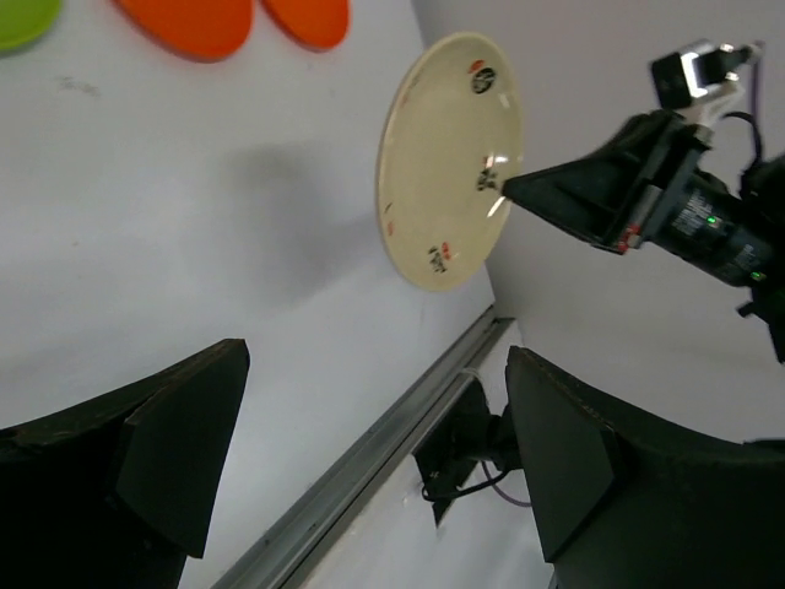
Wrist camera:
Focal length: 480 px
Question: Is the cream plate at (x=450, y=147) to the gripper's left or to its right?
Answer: right

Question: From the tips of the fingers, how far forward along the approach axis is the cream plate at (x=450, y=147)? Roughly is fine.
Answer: around 8 in

